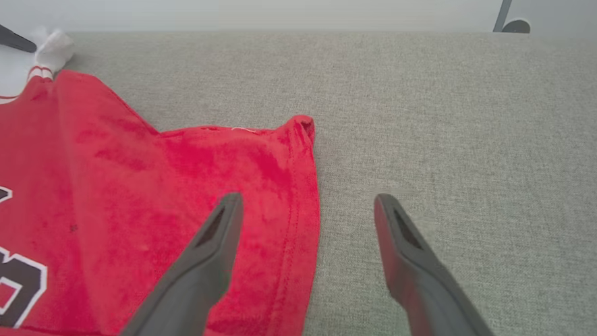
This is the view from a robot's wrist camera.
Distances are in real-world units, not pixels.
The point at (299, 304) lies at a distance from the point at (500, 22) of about 548 millimeters.
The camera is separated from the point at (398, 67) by 283 millimeters.
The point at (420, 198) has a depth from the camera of 196 millimeters.
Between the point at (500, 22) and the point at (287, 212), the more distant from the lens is the point at (500, 22).
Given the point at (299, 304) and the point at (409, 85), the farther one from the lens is the point at (409, 85).
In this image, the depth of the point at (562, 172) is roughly 200 millimeters.
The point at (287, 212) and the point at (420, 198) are 78 millimeters apart.
